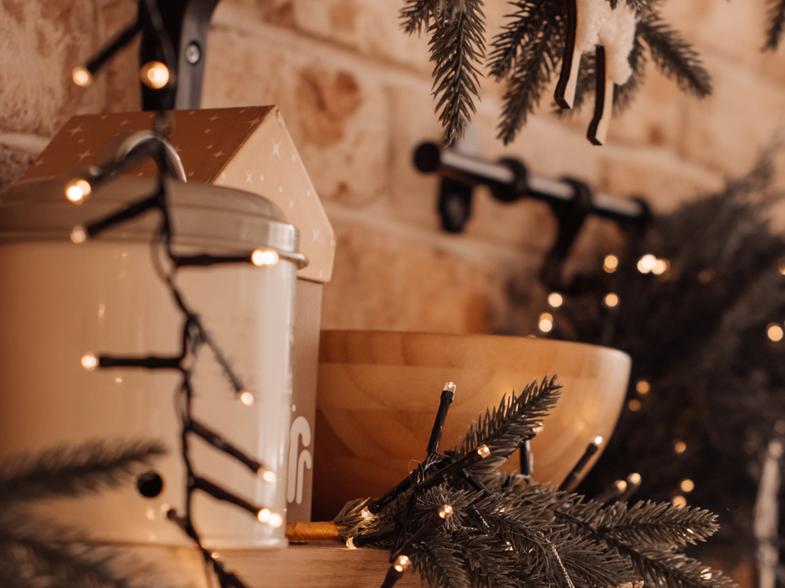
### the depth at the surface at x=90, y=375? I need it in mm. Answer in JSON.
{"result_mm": 953}

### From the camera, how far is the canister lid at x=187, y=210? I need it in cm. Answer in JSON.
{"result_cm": 95.7}

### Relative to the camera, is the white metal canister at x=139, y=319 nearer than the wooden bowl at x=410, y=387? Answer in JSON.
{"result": true}

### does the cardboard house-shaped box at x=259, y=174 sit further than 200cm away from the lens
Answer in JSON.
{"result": false}

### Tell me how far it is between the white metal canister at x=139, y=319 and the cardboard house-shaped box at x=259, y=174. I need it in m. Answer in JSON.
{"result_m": 0.170}

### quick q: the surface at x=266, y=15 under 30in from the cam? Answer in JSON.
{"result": false}

